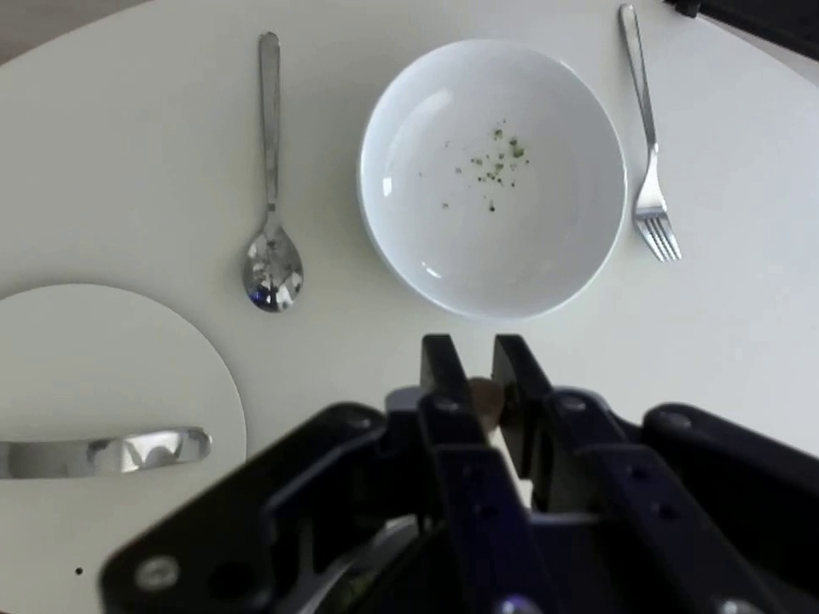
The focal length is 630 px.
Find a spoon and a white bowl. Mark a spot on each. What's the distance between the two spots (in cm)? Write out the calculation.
Spoon: at (272, 269), depth ≈ 40.0 cm
White bowl: at (405, 231), depth ≈ 42.7 cm
Offset across the image ≈ 9.1 cm
Depth offset = 42.7 - 40.0 = 2.7 cm
Distance = √(offset across the image² + depth offset²) = √(9.1² + 2.7²) = 9.5 cm
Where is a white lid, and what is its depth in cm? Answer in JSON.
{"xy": [63, 367], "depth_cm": 38.9}
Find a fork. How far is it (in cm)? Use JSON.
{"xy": [651, 196], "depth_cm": 47.1}
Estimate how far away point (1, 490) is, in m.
0.379
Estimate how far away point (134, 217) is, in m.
0.406
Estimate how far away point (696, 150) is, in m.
0.482
